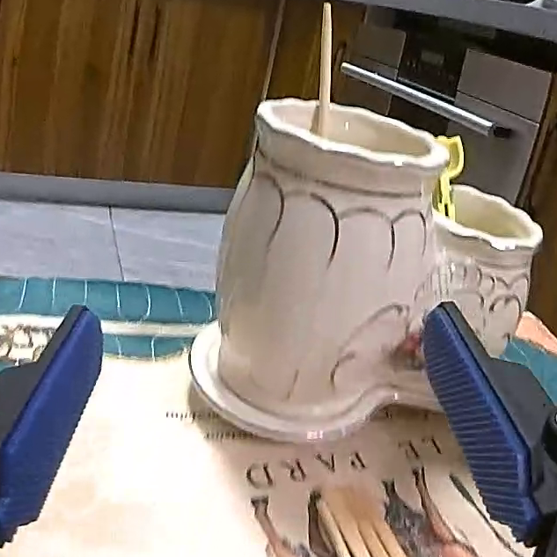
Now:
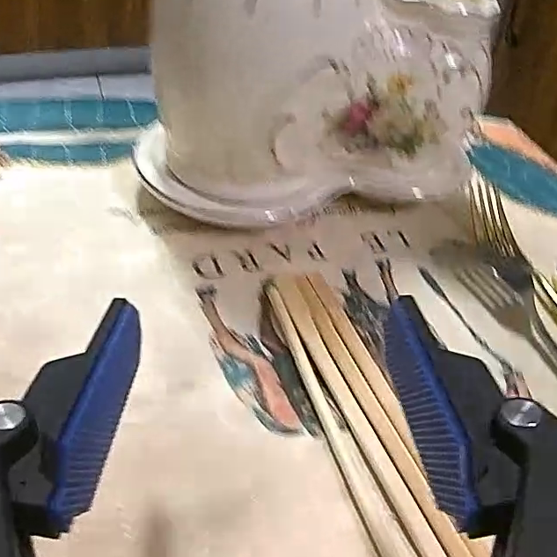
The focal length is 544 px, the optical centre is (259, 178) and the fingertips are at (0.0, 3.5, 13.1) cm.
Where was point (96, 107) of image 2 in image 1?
[144, 293]
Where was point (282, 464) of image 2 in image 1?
out of view
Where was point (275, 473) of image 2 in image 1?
out of view
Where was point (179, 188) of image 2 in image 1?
[235, 400]
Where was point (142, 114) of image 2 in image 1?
[189, 308]
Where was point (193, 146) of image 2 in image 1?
[250, 362]
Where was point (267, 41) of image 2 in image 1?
[339, 287]
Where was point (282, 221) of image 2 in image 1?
[332, 438]
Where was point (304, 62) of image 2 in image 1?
[372, 306]
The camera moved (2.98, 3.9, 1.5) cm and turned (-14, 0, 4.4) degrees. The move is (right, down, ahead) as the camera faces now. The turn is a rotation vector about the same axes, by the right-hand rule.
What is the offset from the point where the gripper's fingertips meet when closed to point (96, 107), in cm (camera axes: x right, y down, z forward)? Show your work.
Match in image 1: (144, 293)
Lens distortion: too large to triangulate
Depth by eye ≈ 30.4 cm
Right of the camera ≈ -9.5 cm
Down from the camera ≈ -4.1 cm
Offset = (right, down, depth) − fingertips = (-9.5, -4.1, 30.4) − (0.0, 3.5, 13.1) = (-9.5, -7.6, 17.3) cm
Between the fingers? no
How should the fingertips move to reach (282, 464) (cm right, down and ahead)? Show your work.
Match in image 1: out of view, so can't triangulate
Depth by eye ≈ 15.3 cm
Right of the camera ≈ 0.7 cm
Down from the camera ≈ 8.9 cm
Offset = (right, down, depth) − fingertips = (0.7, 8.9, 15.3) − (0.0, 3.5, 13.1) = (0.7, 5.4, 2.2) cm
Between the fingers? no
